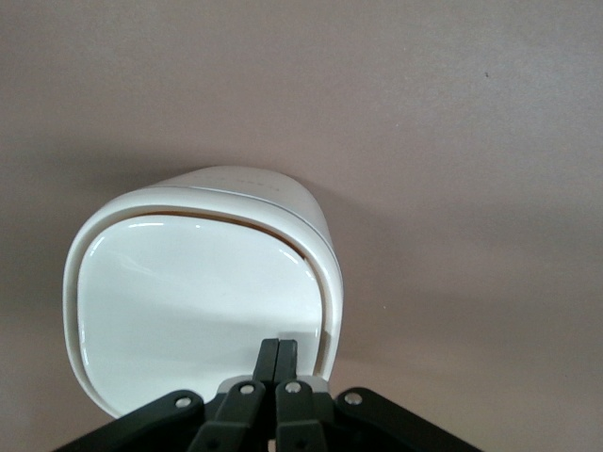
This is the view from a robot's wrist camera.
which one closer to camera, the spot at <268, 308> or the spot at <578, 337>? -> The spot at <268, 308>.
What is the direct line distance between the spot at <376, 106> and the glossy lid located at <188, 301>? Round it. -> 19 centimeters.
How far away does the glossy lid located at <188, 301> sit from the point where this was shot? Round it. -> 15 centimeters.
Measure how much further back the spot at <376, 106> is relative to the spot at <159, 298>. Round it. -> 11 centimeters.
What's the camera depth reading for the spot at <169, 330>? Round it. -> 16 centimeters.
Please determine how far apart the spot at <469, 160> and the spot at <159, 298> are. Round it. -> 23 centimeters.
